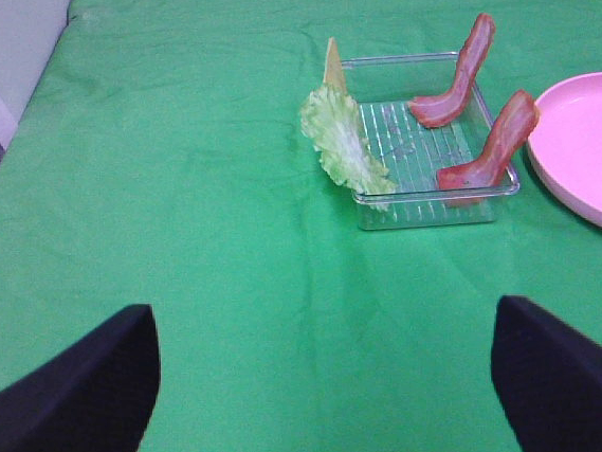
**Question:** To wedge a folded napkin into the gap between the lettuce and the bacon strip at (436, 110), which side of the lettuce should it go against, from the camera's view: right or left?
**Answer:** right

**Question:** Suppose the lettuce is rotated so it points at the bacon strip. Does it then point left or right in the camera's view?
**Answer:** right

